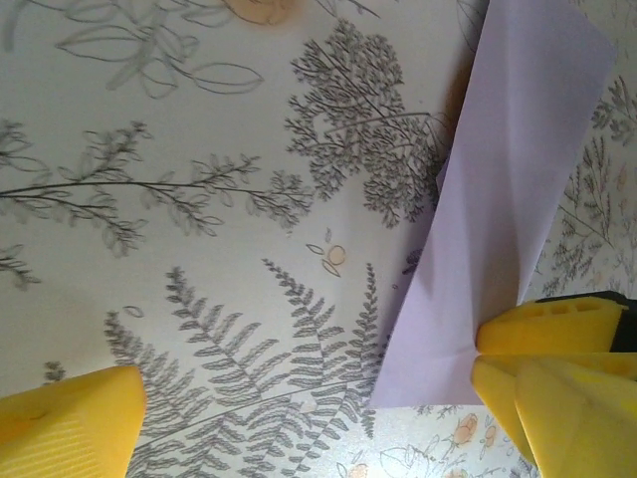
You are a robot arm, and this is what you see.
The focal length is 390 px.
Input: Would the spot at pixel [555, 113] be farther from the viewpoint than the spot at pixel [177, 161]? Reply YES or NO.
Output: YES
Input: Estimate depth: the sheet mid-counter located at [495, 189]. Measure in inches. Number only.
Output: 7.2
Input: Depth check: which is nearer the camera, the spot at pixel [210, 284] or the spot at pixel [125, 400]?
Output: spot at pixel [125, 400]
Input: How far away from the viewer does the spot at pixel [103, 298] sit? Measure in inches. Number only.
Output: 4.0
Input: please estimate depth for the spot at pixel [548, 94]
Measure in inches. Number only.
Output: 7.6
